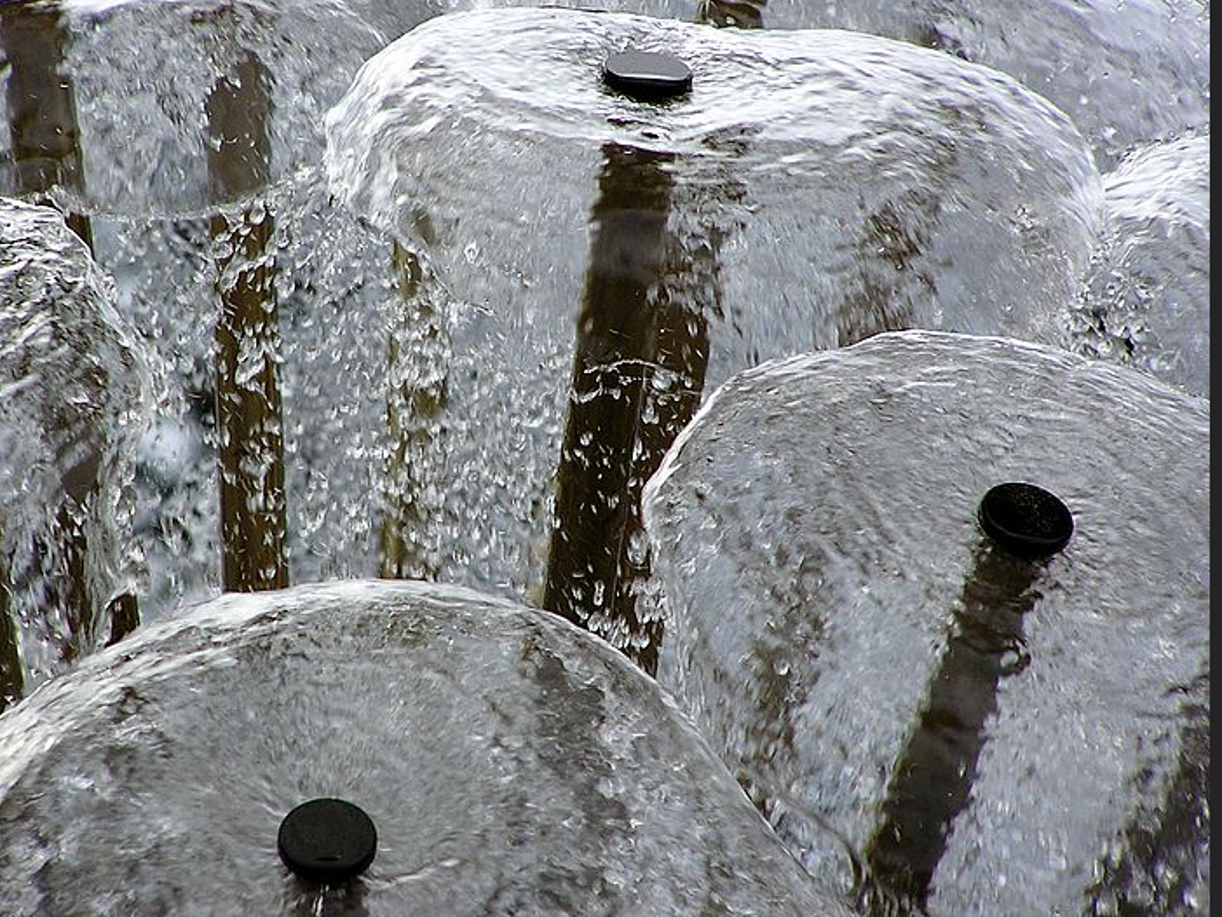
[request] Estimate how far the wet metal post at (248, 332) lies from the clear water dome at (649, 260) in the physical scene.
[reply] 0.59m
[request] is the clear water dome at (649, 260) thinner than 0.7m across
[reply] yes
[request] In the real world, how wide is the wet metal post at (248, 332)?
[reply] 0.05m
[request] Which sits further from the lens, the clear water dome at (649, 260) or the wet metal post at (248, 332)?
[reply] the wet metal post
